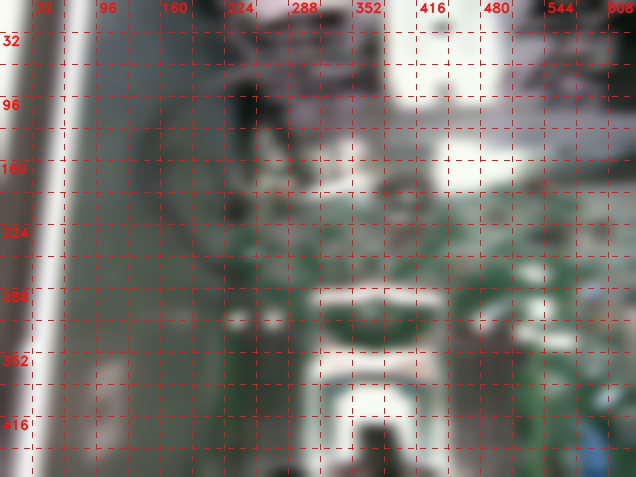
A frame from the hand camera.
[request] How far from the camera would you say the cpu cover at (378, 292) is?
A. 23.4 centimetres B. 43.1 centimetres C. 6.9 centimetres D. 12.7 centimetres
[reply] A. 23.4 centimetres
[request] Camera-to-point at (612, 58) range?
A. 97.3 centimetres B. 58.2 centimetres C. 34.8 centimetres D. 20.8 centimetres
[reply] D. 20.8 centimetres
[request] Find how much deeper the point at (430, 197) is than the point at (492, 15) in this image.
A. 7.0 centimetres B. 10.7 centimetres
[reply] A. 7.0 centimetres
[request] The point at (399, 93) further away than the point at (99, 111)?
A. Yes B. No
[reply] A. Yes
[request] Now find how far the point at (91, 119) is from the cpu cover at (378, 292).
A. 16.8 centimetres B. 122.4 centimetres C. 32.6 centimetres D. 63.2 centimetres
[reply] A. 16.8 centimetres
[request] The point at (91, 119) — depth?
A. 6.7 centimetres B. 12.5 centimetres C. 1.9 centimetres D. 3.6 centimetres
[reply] B. 12.5 centimetres
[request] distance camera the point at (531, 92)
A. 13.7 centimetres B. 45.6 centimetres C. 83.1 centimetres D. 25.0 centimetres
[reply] D. 25.0 centimetres
